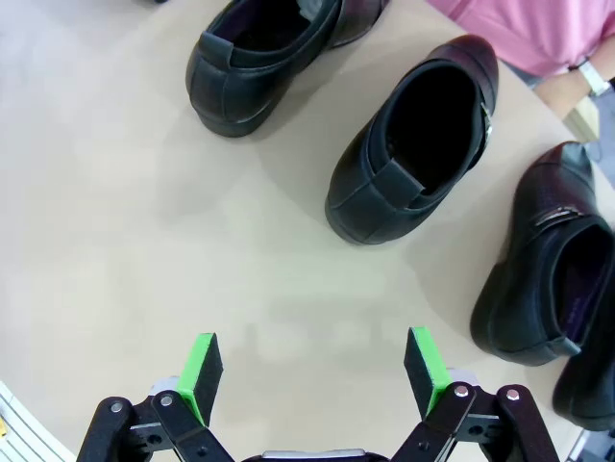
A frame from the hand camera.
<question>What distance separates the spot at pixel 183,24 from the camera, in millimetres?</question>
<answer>The spot at pixel 183,24 sits about 283mm away.</answer>
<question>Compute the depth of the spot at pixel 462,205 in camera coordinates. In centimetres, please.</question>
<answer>It's about 29.5cm away.</answer>
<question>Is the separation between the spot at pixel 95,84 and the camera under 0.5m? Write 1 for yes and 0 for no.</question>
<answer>1</answer>
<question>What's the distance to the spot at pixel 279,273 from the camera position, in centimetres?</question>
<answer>Looks like 26.2cm.</answer>
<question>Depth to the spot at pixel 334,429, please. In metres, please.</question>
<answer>0.248m.</answer>
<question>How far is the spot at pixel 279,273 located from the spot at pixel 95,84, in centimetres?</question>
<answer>Close to 24.5cm.</answer>
